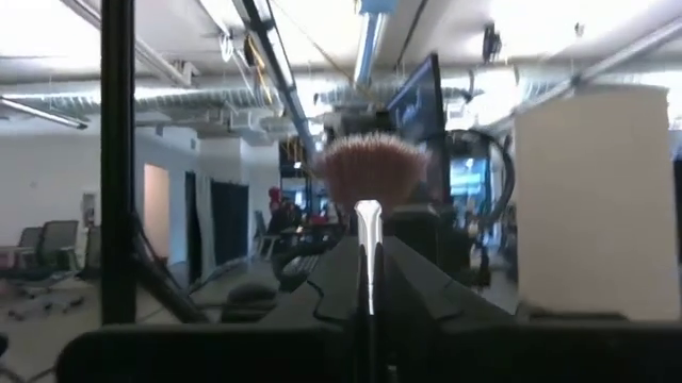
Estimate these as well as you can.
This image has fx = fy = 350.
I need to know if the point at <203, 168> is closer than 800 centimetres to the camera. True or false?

true

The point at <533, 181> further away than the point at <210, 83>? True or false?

false

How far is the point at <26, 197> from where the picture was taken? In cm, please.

411 centimetres

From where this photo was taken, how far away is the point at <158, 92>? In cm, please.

423 centimetres

